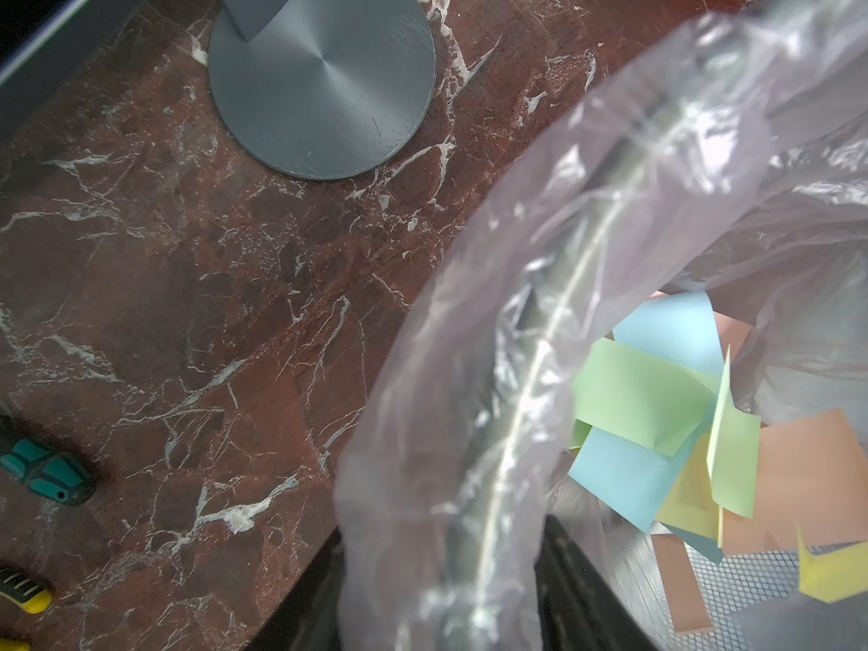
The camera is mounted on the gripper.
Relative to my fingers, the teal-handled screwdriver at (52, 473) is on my left.
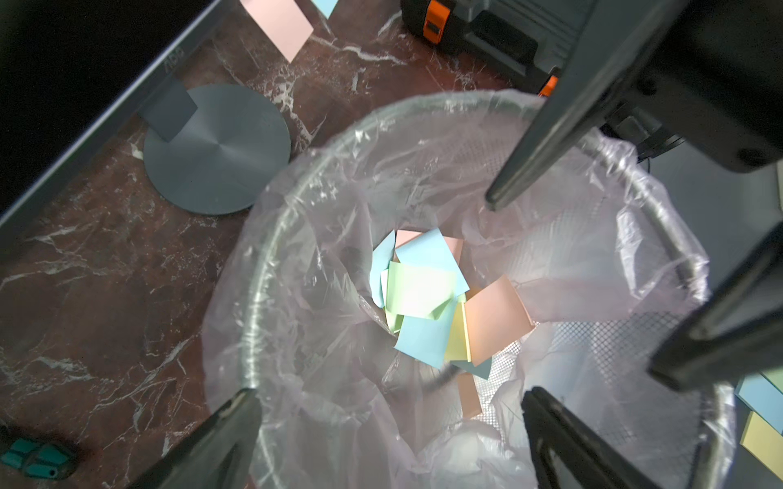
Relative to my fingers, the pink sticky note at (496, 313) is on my right.
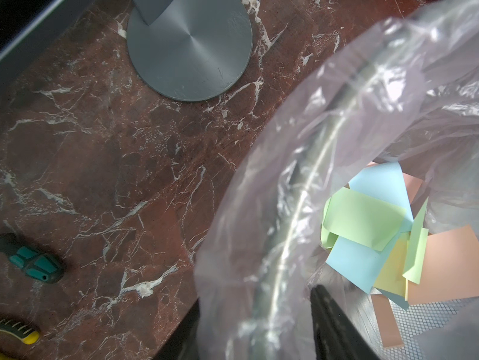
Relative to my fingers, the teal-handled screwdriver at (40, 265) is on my left.
